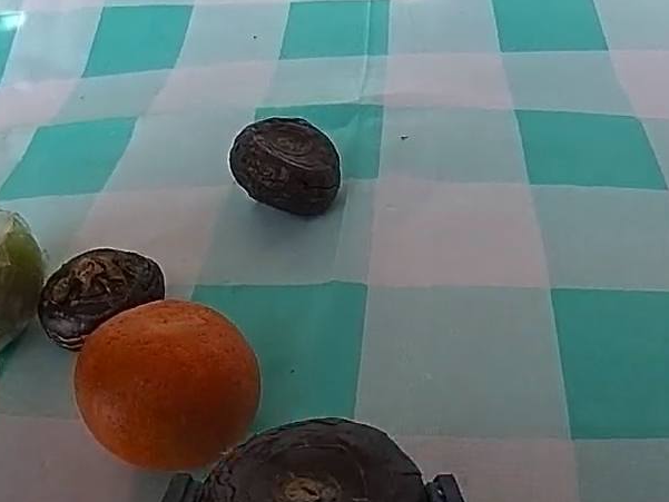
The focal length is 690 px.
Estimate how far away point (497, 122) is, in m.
0.272
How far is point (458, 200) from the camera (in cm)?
24.0
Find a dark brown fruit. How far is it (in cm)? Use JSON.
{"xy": [100, 284], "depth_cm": 19.8}
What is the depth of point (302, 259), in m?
0.226
